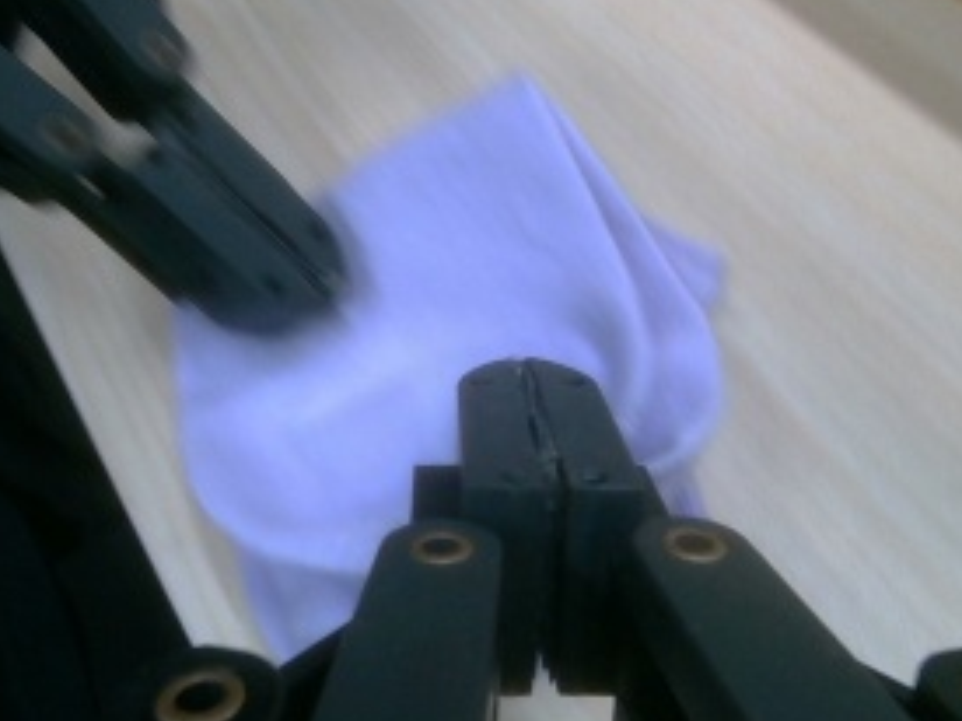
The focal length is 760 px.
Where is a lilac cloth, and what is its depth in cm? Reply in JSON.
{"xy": [508, 260], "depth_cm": 11.6}
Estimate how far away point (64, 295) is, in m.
0.163
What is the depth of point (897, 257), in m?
0.145
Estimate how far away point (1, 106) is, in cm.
10.0
